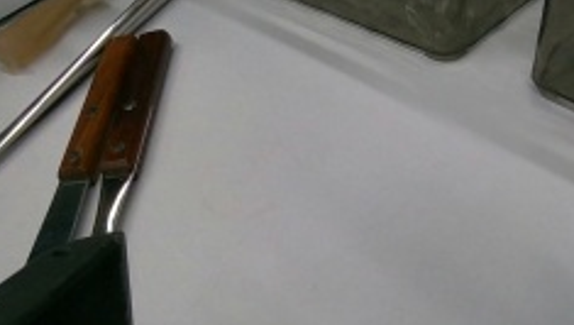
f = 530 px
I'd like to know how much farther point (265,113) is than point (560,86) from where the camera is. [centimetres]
3.5 cm

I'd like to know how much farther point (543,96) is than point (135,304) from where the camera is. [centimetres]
2.6 cm

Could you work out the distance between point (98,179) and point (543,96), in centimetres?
17.6 cm

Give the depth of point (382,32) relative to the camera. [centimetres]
24.7 cm

